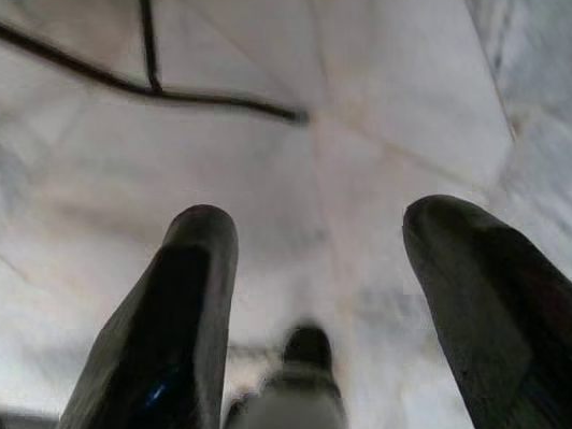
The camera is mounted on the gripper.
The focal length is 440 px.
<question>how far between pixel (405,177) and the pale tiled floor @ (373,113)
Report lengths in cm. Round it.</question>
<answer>11</answer>
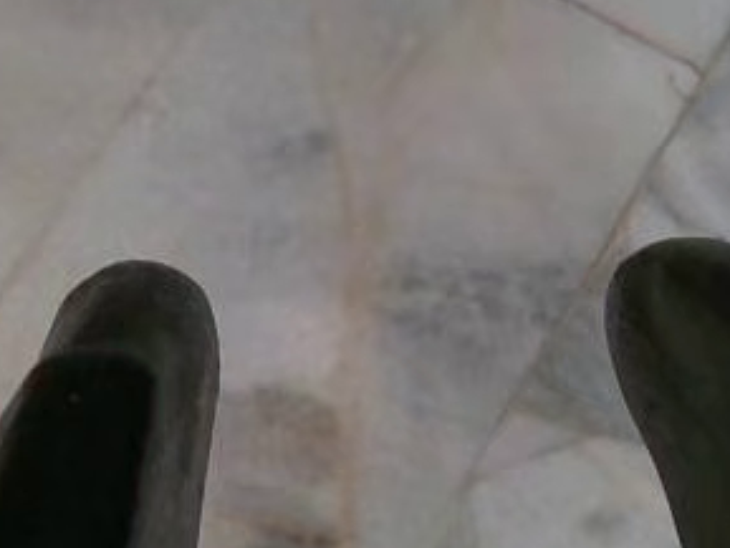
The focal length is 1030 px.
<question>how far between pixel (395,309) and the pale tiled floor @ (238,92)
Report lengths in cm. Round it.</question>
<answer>18</answer>
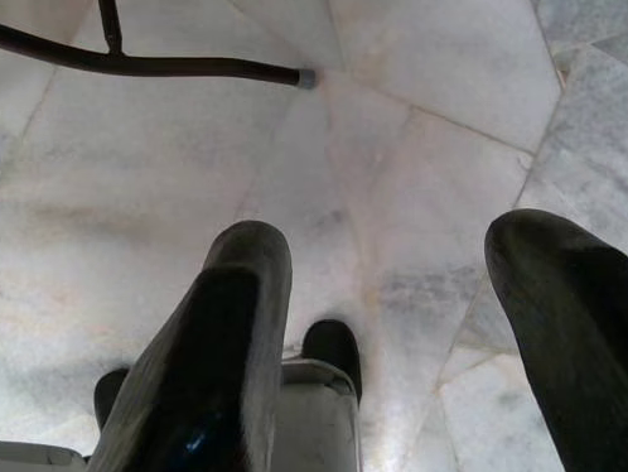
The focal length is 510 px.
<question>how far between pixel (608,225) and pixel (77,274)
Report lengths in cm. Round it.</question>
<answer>68</answer>
